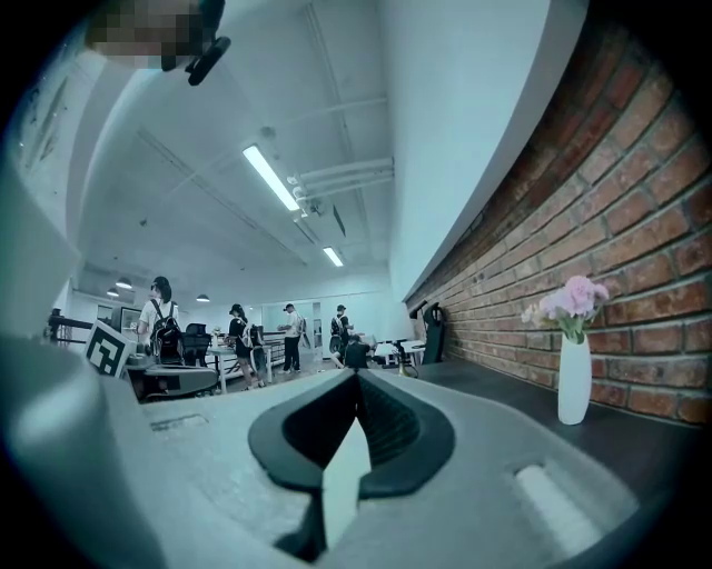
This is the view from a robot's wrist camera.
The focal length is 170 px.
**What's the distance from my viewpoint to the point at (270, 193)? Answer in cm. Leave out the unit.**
262

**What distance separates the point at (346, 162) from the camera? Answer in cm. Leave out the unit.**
218

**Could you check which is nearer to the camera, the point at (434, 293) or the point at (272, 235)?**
point at (434, 293)

